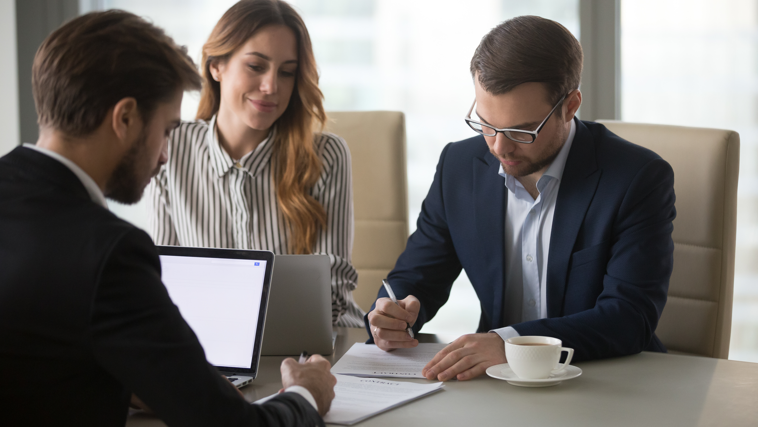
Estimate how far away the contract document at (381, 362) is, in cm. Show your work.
Opposite edges: (331, 371), (445, 344)
True span ≈ 21.0 cm
Span in the image = √((445 − 331)² + (371 − 344)²) = 117 px
Focal length ≈ 1770 px
Depth = focal length × true span / span in the image = 1770 × 21.0 / 117 = 317.7 cm
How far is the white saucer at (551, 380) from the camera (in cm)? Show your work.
Opposite edges: (485, 372), (580, 375)
True span ≈ 16.3 cm
Span in the image = √((580 − 485)² + (375 − 372)²) = 95 px
Depth = focal length × true span / span in the image = 1770 × 16.3 / 95 = 303.7 cm
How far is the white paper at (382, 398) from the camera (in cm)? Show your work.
Opposite edges: (335, 377), (442, 385)
True span ≈ 18.2 cm
Span in the image = √((442 − 335)² + (385 − 377)²) = 107 px
Depth = focal length × true span / span in the image = 1770 × 18.2 / 107 = 301.1 cm
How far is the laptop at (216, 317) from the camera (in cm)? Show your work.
Opposite edges: (236, 249), (237, 387)
True span ≈ 24.1 cm
Span in the image = √((237 − 236)² + (387 − 249)²) = 138 px
Depth = focal length × true span / span in the image = 1770 × 24.1 / 138 = 309.1 cm
